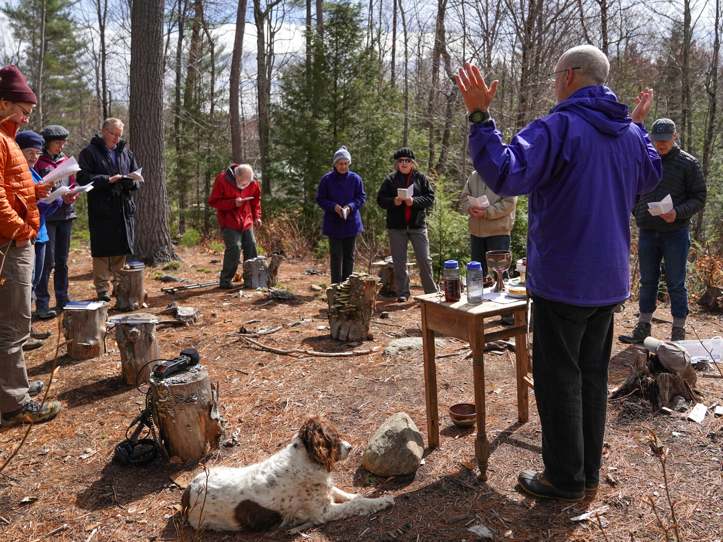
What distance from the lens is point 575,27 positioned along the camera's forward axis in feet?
37.6

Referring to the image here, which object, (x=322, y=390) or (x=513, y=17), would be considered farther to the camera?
(x=513, y=17)

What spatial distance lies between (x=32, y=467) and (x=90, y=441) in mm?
395

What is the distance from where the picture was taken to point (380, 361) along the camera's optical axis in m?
5.30

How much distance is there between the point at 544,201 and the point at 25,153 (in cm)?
562

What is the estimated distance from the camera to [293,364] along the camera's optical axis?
208 inches

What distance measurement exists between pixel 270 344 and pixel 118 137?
3.34m

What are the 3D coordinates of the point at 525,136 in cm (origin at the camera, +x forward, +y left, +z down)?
(248, -76, -62)

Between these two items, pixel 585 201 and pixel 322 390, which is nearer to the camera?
pixel 585 201

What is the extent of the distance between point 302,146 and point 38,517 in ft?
40.3

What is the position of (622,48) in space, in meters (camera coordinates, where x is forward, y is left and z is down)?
(18.06, -8.74, -7.45)

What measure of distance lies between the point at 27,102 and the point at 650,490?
15.6 ft

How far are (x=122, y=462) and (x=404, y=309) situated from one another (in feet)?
15.1

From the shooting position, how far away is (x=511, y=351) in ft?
17.9

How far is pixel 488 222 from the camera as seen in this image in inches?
234

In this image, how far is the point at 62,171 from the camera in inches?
175

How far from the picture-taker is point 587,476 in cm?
294

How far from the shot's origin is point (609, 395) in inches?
163

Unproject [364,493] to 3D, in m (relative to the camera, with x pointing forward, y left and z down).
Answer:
(3.14, -0.02, 1.30)

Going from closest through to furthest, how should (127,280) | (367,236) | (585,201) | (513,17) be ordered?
(585,201), (127,280), (513,17), (367,236)

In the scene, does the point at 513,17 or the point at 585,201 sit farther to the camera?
the point at 513,17

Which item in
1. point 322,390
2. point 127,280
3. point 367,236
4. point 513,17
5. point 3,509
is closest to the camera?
point 3,509

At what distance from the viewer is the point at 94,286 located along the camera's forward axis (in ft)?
23.2
